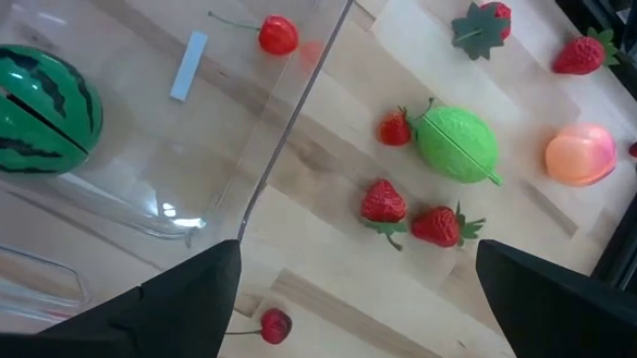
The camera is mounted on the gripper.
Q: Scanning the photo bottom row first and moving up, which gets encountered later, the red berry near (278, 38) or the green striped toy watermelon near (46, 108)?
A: the red berry
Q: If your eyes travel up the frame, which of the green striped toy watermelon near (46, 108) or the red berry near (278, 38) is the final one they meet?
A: the red berry
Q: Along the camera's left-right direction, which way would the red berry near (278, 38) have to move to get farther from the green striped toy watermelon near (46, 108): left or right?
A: right
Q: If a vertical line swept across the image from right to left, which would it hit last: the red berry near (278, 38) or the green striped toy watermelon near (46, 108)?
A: the green striped toy watermelon
